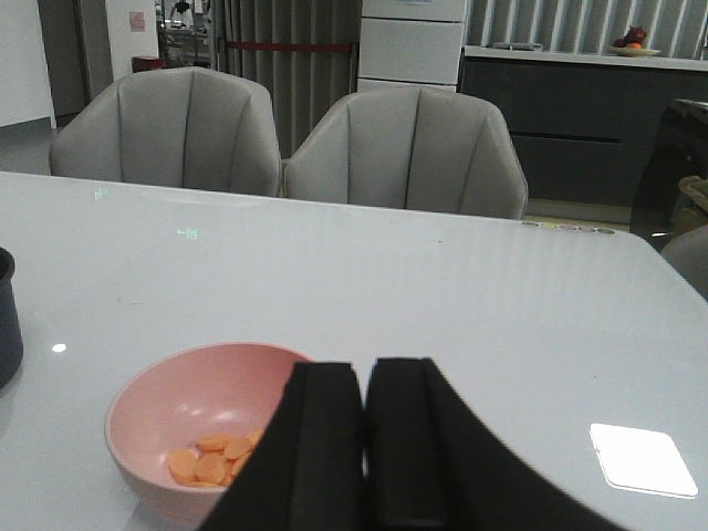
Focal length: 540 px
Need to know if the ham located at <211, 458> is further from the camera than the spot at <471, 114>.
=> No
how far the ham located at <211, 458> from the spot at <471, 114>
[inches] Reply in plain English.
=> The actual distance between the ham located at <211, 458> and the spot at <471, 114> is close to 37 in.
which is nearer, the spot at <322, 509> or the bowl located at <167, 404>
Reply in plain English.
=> The nearer to the camera, of the spot at <322, 509> and the bowl located at <167, 404>, is the spot at <322, 509>.
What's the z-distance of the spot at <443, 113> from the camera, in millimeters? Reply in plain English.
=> The depth of the spot at <443, 113> is 1135 mm.
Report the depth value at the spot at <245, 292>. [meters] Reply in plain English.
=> The spot at <245, 292> has a depth from the camera of 0.59 m.
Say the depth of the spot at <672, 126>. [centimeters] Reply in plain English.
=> In camera coordinates, the spot at <672, 126> has a depth of 194 cm.
